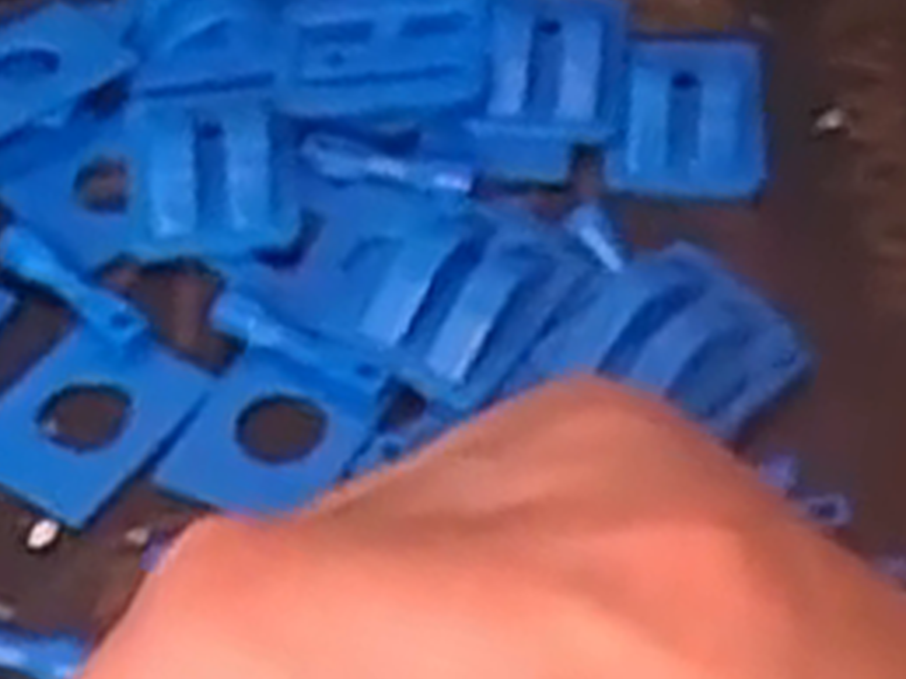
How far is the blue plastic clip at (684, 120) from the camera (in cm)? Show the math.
Endpoints: (684, 38), (684, 204)
Real size ≈ 3.5 cm
Size in the image = 204 - 38 = 166 px
Focal length ≈ 2460 px
Distance from the camera = focal length · real size / size in the image = 2460 · 3.5 / 166 = 51.9 cm
